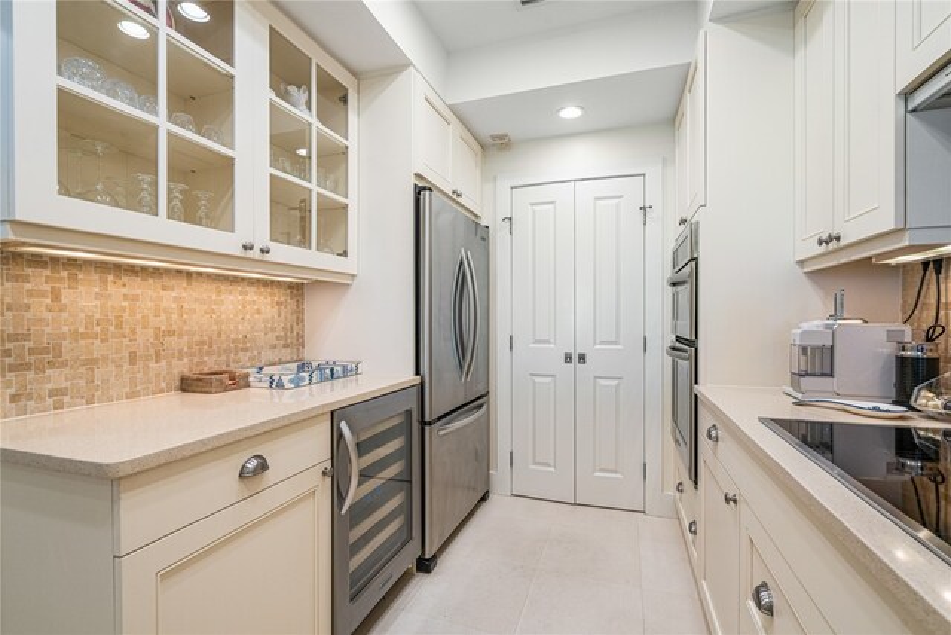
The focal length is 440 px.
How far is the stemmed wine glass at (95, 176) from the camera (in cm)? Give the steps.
Opposite edges: (95, 140), (99, 203)
True size ≈ 16.5 cm
Size in the image = sqrt((99 - 95)^2 + (203 - 140)^2) = 63 px
Distance = focal length * true size / size in the image = 440 * 16.5 / 63 = 115.2 cm
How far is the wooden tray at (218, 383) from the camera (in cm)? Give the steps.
Opposite edges: (179, 385), (249, 378)
True size ≈ 25.4 cm
Size in the image = sqrt((249 - 179)^2 + (385 - 378)^2) = 70 px
Distance = focal length * true size / size in the image = 440 * 25.4 / 70 = 159.7 cm
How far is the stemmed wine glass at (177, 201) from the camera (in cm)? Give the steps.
Opposite edges: (179, 182), (174, 219)
True size ≈ 11.0 cm
Size in the image = sqrt((179 - 174)^2 + (219 - 182)^2) = 37 px
Distance = focal length * true size / size in the image = 440 * 11.0 / 37 = 130.8 cm
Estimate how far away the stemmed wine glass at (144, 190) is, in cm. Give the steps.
Opposite edges: (144, 172), (144, 213)
True size ≈ 11.5 cm
Size in the image = 213 - 172 = 41 px
Distance = focal length * true size / size in the image = 440 * 11.5 / 41 = 123.4 cm
